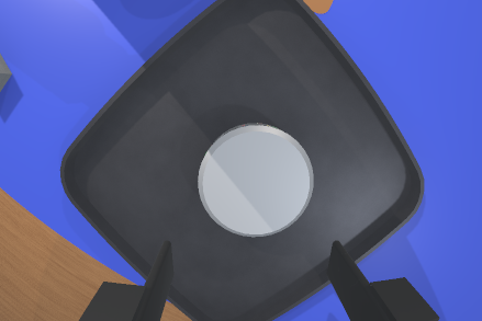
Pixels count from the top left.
To face the can at (255,180) head-on, the hand should translate 0.009 m right and 0.007 m up.
Measured against the claw, the tray at (216,92) lies left.
In image space, the end effector points at the tray at (216,92) after moving up.
Aligning the claw with pixel (116,60) in the gripper's frame takes 0.107 m left and 0.101 m up.
